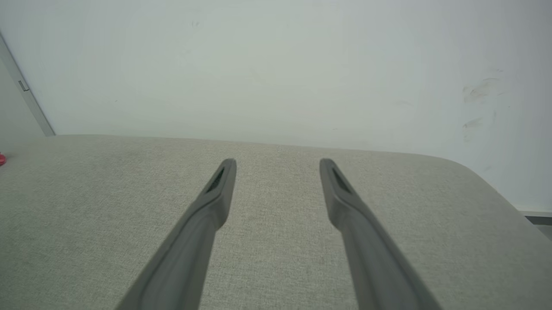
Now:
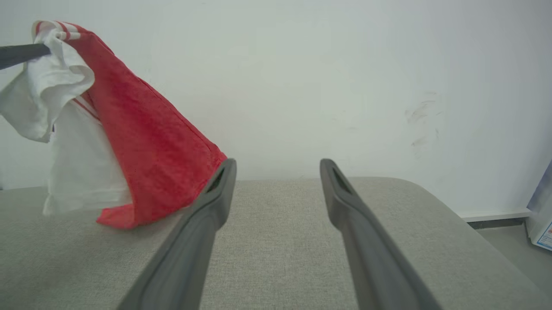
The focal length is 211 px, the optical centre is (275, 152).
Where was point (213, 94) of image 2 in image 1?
[258, 56]
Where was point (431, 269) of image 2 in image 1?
[484, 247]
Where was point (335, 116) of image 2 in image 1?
[385, 88]
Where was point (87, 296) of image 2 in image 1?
[149, 231]
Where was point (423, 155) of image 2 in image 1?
[475, 138]
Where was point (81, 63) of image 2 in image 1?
out of view
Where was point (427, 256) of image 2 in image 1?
[480, 235]
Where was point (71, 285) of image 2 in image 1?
[133, 220]
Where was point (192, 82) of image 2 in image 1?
[239, 42]
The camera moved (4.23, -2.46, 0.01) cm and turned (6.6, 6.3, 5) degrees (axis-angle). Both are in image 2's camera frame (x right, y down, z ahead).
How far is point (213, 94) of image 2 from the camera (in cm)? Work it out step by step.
In image 1: (258, 56)
Lens distortion: small
Corrected for the turn = (258, 56) rotated by (-6.6, -6.3, -5) degrees = (229, 85)
Parallax in x = 229 − 213 = 16 px
Pixels from centre = 229 − 275 = -46 px
Depth = (focal length × move right − pixels from centre × move ahead) / parallax = (211 × 4.23 − (-46) × 0.01) / 16 = (892.53 − (-0.46)) / 16 = 892.99 / 16 = 55.8 cm
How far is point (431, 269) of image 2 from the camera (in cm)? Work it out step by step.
In image 1: (484, 247)
Lens distortion: too large to triangulate
Estimated depth ≈ 26.2 cm
